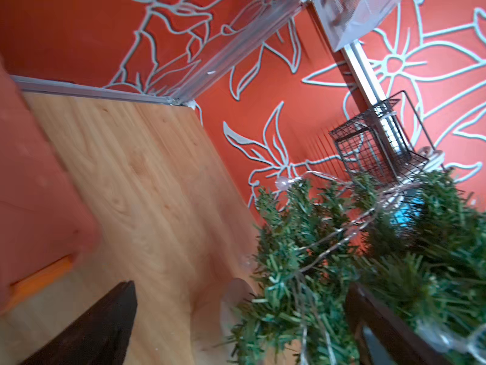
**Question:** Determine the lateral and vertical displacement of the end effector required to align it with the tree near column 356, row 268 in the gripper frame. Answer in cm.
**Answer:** right: 10.1 cm, down: 6.0 cm

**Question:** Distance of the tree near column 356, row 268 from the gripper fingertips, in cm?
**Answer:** 13.4 cm

